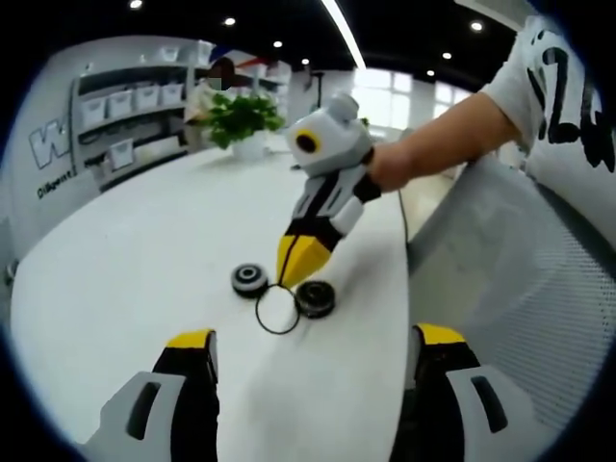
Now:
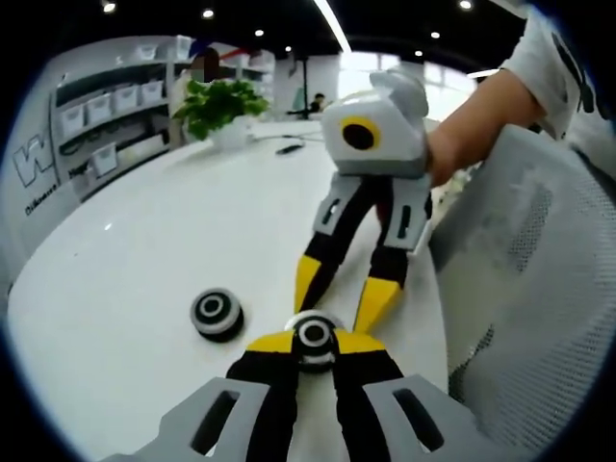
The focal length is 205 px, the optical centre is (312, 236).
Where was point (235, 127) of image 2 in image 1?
[254, 140]
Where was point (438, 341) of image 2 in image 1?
[404, 311]
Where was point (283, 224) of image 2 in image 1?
hidden
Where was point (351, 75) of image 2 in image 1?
[365, 92]
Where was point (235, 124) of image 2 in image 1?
[254, 137]
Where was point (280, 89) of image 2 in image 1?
[295, 102]
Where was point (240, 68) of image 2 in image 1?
[257, 78]
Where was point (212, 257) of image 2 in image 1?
[242, 245]
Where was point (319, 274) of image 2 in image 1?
moved
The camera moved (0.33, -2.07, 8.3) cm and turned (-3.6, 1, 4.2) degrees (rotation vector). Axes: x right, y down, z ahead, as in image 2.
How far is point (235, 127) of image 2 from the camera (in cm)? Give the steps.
Match in image 1: (254, 140)
Lens distortion: too large to triangulate
Estimated depth ≈ 63.5 cm
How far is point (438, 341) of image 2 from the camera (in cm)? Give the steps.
Match in image 1: (404, 311)
Lens distortion: too large to triangulate
Estimated depth ≈ 12.6 cm
